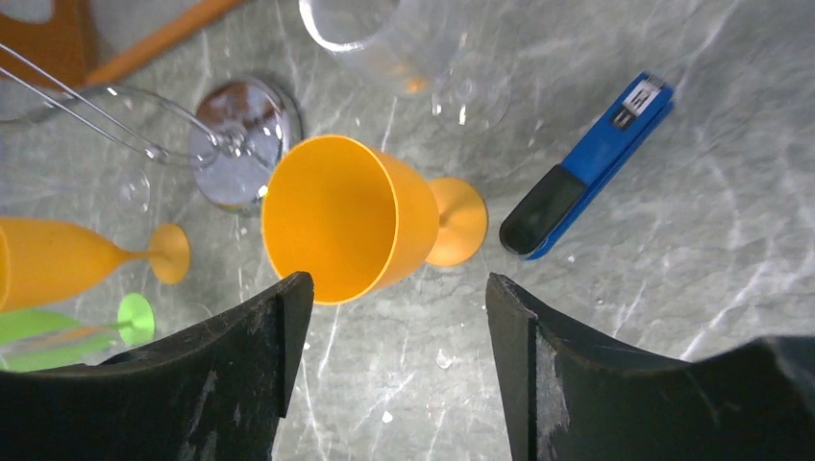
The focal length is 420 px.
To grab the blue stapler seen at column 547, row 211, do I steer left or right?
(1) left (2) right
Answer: 2
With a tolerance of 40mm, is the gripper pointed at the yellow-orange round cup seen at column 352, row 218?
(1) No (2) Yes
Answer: 1
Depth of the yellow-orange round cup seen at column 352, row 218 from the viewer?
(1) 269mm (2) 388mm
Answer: 1
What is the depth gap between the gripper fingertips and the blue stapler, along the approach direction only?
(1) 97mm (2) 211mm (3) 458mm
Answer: 1
